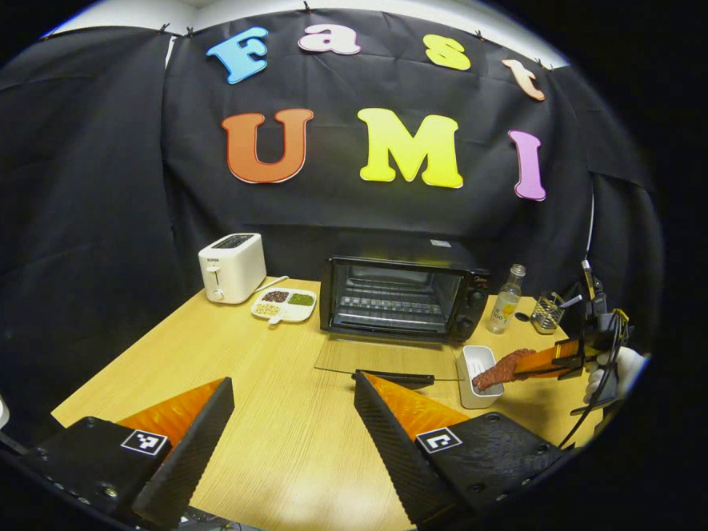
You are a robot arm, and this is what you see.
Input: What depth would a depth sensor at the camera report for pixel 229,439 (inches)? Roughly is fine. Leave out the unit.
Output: 10
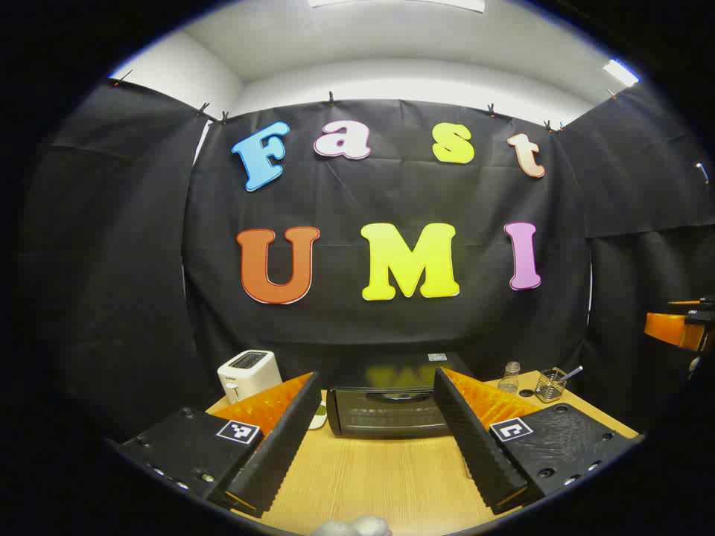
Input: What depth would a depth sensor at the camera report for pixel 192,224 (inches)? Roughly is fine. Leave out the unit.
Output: 29
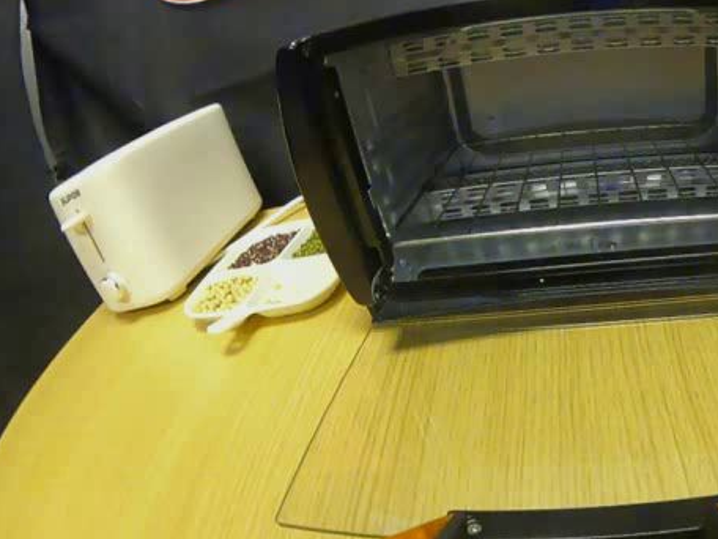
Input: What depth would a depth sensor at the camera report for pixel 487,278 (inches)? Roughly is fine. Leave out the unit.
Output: 11
